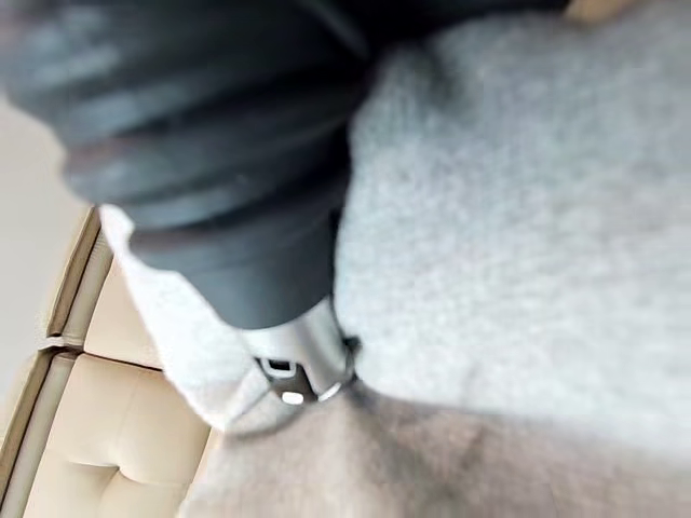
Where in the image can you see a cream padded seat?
(96, 433)

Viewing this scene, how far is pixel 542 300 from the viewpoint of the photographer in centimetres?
5.9

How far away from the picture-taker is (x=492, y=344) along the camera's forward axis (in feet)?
0.212

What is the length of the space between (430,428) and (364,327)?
0.094 ft

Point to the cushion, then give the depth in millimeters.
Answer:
(519,217), 59 millimeters

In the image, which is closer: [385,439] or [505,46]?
[505,46]

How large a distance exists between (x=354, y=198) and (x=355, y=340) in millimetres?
36

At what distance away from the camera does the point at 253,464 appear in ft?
0.290

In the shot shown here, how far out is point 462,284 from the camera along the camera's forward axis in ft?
0.209

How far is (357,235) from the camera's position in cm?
6.9

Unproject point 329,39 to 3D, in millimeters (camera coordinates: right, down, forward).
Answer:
(-1, -38, 54)

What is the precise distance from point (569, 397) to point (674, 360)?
0.71 inches

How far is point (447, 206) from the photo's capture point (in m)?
0.062

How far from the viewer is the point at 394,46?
5.9cm

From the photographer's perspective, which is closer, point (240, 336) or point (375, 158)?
point (375, 158)

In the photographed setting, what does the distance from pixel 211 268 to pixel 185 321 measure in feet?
0.097

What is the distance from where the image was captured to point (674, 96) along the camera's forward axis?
0.047m

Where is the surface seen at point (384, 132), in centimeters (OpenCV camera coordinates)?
(0.9, -2.6, 6.0)
